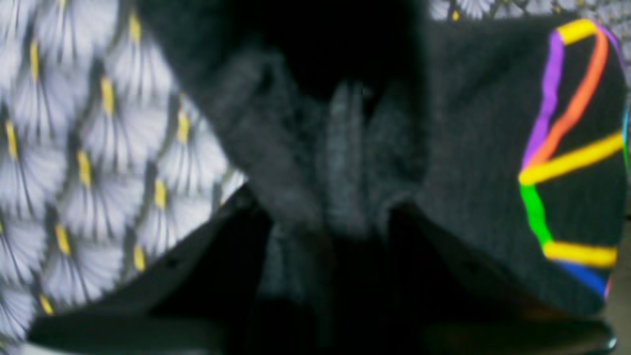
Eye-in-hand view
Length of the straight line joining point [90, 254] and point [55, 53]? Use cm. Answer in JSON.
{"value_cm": 7.6}
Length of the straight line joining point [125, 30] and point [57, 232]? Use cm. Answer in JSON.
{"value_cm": 8.2}
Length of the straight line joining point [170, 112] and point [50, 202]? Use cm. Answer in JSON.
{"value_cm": 5.6}
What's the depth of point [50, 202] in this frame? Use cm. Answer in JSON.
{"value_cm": 10.0}
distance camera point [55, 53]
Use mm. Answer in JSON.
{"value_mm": 92}
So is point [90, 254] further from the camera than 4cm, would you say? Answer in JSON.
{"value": true}
